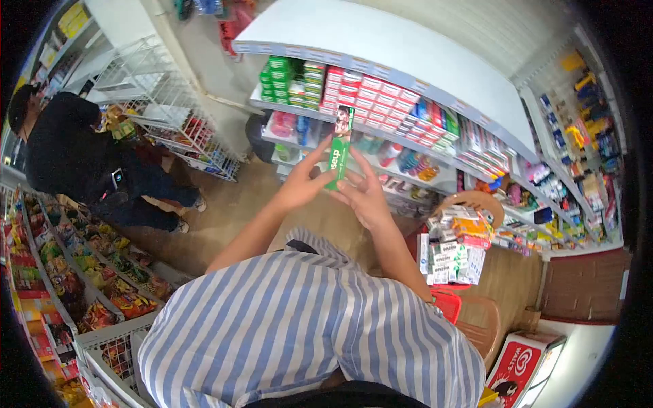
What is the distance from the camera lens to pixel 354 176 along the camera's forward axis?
1.369ft

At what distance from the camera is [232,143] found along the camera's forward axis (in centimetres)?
119.9

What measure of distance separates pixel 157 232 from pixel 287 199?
4.801ft

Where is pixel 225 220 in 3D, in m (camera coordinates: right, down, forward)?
(-0.679, 0.135, 1.446)

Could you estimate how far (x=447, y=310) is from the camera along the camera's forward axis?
2.697ft

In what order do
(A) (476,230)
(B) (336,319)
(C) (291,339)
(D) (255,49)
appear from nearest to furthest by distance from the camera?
(C) (291,339) < (B) (336,319) < (D) (255,49) < (A) (476,230)

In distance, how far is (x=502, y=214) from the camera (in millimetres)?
670

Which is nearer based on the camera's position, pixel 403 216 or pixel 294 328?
pixel 294 328

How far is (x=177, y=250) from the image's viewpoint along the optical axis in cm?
130.0

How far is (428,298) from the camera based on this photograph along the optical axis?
1.234 ft

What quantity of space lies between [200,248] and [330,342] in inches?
59.88

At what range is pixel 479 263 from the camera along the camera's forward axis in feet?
2.399

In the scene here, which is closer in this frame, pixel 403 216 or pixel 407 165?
pixel 407 165

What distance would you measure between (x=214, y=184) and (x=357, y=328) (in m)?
1.442

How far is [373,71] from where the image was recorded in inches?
14.09

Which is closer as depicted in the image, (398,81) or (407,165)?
(398,81)

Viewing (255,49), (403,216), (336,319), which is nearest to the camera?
(336,319)

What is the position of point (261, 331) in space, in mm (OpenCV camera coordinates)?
(-52, 119, 162)

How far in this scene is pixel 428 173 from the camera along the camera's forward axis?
0.740 metres

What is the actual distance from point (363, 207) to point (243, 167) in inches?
50.46

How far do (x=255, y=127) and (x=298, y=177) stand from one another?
3.766ft

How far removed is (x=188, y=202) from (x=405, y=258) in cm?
142.0

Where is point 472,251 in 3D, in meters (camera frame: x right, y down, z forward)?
(0.673, 0.211, 0.709)
